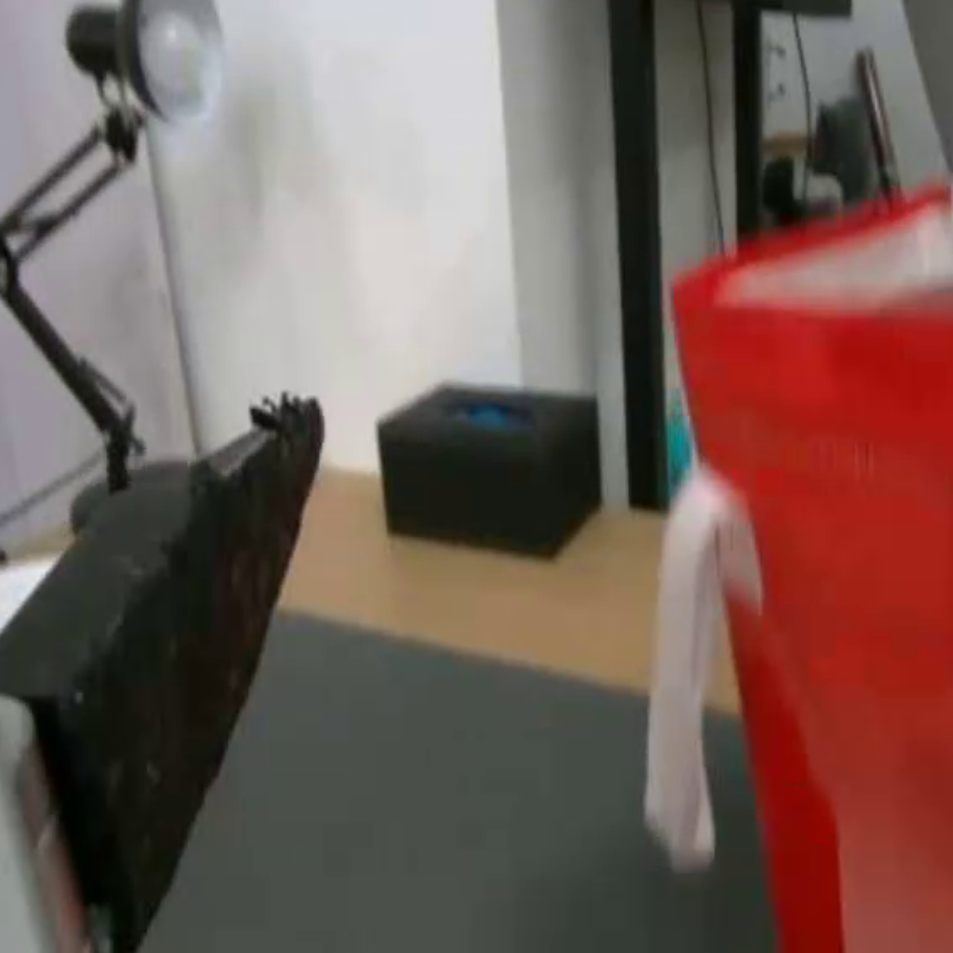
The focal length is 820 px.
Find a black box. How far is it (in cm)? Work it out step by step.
Position in the image: (484, 465)
Edges: (380, 458), (599, 480)
Size in pixels = √((599 - 380)² + (480 - 458)²) = 220 px
Physical size ≈ 22.6 cm
Depth = focal length · physical size / size in pixels = 820 · 22.6 / 220 = 84.2 cm
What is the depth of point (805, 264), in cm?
28.9
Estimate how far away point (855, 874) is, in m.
0.190
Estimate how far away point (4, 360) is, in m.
1.240
